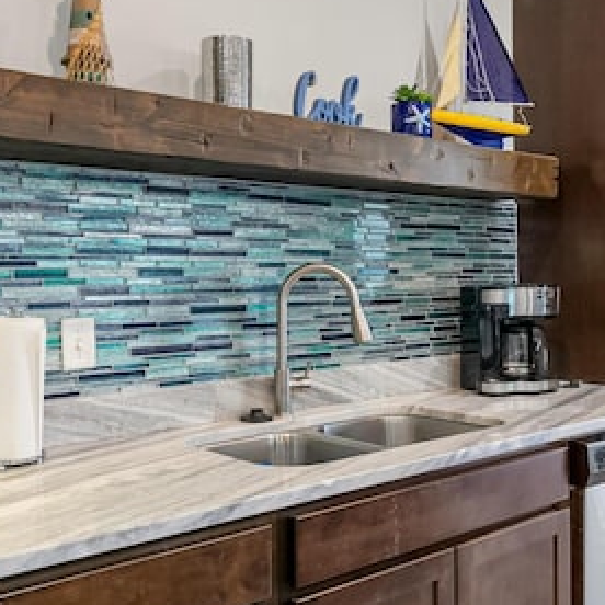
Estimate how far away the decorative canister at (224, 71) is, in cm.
191.7
